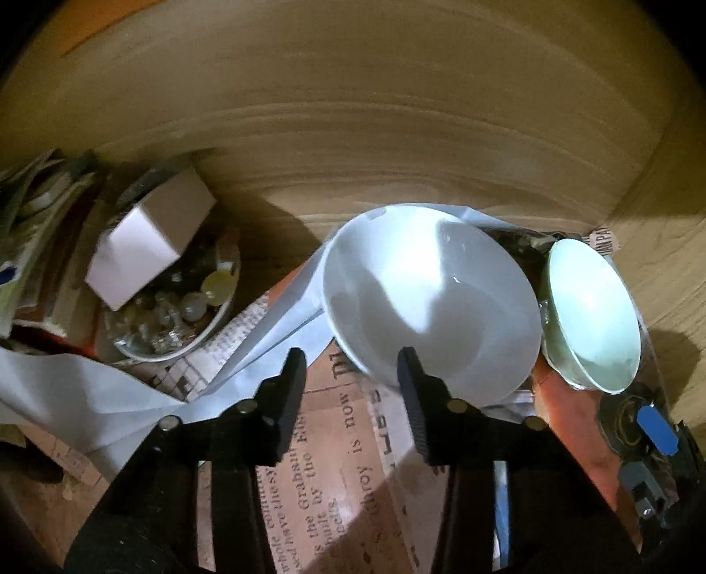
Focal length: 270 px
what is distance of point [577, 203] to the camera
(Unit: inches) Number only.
8.1
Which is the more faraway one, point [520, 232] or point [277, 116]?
point [520, 232]
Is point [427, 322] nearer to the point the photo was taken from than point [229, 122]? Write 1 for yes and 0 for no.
0
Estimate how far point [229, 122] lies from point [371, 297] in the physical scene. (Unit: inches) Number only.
5.8
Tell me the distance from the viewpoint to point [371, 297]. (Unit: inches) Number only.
7.5
